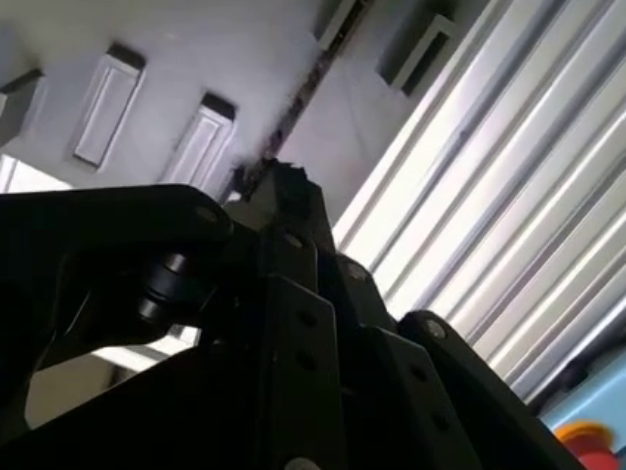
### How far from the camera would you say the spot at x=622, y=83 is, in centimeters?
28.5

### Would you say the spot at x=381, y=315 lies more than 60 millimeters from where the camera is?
Yes

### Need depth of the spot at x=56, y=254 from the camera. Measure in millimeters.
81

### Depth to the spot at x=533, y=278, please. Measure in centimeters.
33.5

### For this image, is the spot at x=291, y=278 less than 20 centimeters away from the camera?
Yes

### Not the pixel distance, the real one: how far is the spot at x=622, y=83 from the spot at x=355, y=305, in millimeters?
237

